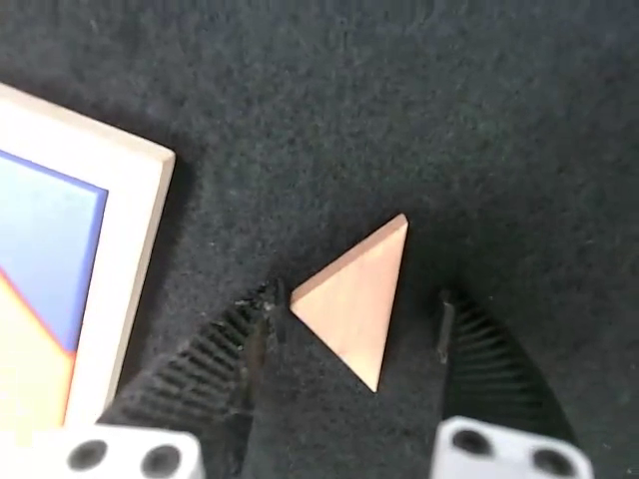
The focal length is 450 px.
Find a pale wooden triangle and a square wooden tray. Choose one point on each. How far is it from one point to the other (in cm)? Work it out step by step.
Pale wooden triangle: pixel (354, 299), depth ≈ 11.4 cm
Square wooden tray: pixel (135, 215), depth ≈ 10.4 cm
Difference in the image plane ≈ 5.5 cm
Depth difference = 11.4 − 10.4 = 1.0 cm
Distance = √(difference in the image plane² + depth difference²) = √(5.5² + 1.0²) = 5.6 cm
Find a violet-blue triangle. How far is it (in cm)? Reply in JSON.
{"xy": [45, 235], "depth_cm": 10.8}
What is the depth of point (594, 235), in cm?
10.9
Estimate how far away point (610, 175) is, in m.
0.103
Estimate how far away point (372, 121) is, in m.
0.099
